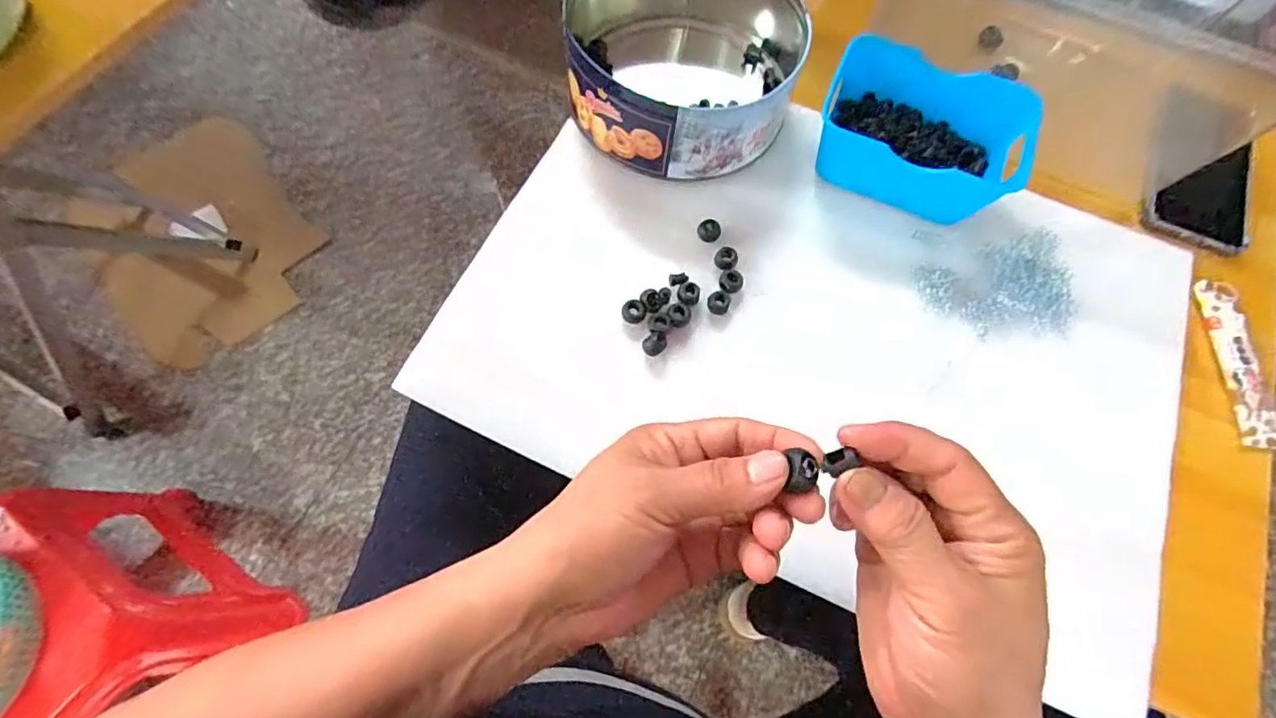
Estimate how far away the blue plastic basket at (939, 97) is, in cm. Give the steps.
Endpoints: (825, 100), (1033, 170)
Real span ≈ 17.1 cm
Span in pixels = sqrt((1033 - 825)^2 + (170 - 100)^2) = 219 px
Focal length ≈ 570 px
Depth = focal length * real span / span in pixels = 570 * 17.1 / 219 = 44.5 cm
